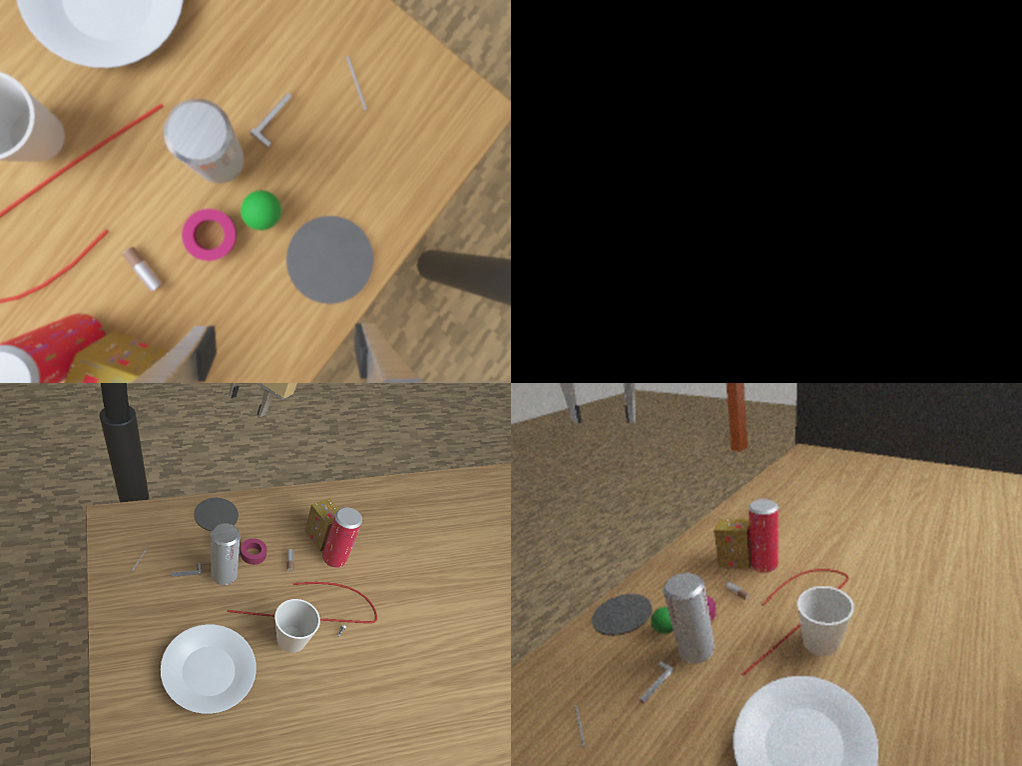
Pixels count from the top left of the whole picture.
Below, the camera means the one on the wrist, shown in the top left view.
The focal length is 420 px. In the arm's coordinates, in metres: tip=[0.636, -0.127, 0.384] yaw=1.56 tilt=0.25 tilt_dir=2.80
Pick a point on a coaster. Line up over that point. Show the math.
Coaster: at (330, 260)
Going straight down, the gripper lands at: (279, 269)
Gap right in the image ≈ 0.057 m
Gap up in the image ≈ 0.009 m
Image right, in the arm's axes = (cos(yaw), sin(yaw)) = (cos(1.56), sin(1.56)) = (0.011, 1.000)
Image up, in the arm's axes = (-sin(yaw), cos(yaw)) = (-1.000, 0.011)
Move = gap right × image right + gap up × image up = 0.057 × (0.011, 1.000) + 0.009 × (-1.000, 0.011) = (-0.008, 0.057) m
Goal = tip + move = (0.636, -0.127) + (-0.008, 0.057) = (0.628, -0.070) m
Length of the move = √((-0.008)² + 0.057²) = 0.058 m
Lined up before moving (within 0.02 m)? 0.058 ≥ 0.02, so no
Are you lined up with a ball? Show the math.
Ball: at (260, 210)
Going straight down, the gripper lands at: (279, 269)
Gap right in the image ≈ -0.018 m
Gap up in the image ≈ 0.062 m
Image right, in the arm's axes = (cos(yaw), sin(yaw)) = (cos(1.56), sin(1.56)) = (0.011, 1.000)
Image up, in the arm's axes = (-sin(yaw), cos(yaw)) = (-1.000, 0.011)
Move = gap right × image right + gap up × image up = -0.018 × (0.011, 1.000) + 0.062 × (-1.000, 0.011) = (-0.062, -0.017) m
Goal = tip + move = (0.636, -0.127) + (-0.062, -0.017) = (0.574, -0.144) m
Length of the move = √((-0.062)² + (-0.017)²) = 0.064 m
Lined up (within 0.02 m)? 0.064 ≥ 0.02, so no
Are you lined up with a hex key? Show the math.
Hex key: at (268, 120)
Going straight down, the gripper lands at: (279, 269)
Gap right in the image ≈ -0.009 m
Gap up in the image ≈ 0.162 m
Image right, in the arm's axes = (cos(yaw), sin(yaw)) = (cos(1.56), sin(1.56)) = (0.011, 1.000)
Image up, in the arm's axes = (-sin(yaw), cos(yaw)) = (-1.000, 0.011)
Move = gap right × image right + gap up × image up = -0.009 × (0.011, 1.000) + 0.162 × (-1.000, 0.011) = (-0.162, -0.007) m
Goal = tip + move = (0.636, -0.127) + (-0.162, -0.007) = (0.474, -0.134) m
Length of the move = √((-0.162)² + (-0.007)²) = 0.162 m
Lined up (within 0.02 m)? 0.162 ≥ 0.02, so no
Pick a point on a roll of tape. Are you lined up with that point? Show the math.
Roll of tape: at (193, 228)
Going straight down, the gripper lands at: (279, 269)
Gap right in the image ≈ -0.089 m
Gap up in the image ≈ 0.046 m
Image right, in the arm's axes = (cos(yaw), sin(yaw)) = (cos(1.56), sin(1.56)) = (0.011, 1.000)
Image up, in the arm's axes = (-sin(yaw), cos(yaw)) = (-1.000, 0.011)
Move = gap right × image right + gap up × image up = -0.089 × (0.011, 1.000) + 0.046 × (-1.000, 0.011) = (-0.047, -0.088) m
Goal = tip + move = (0.636, -0.127) + (-0.047, -0.088) = (0.589, -0.215) m
Length of the move = √((-0.047)² + (-0.088)²) = 0.100 m
Lined up (within 0.02 m)? 0.100 ≥ 0.02, so no
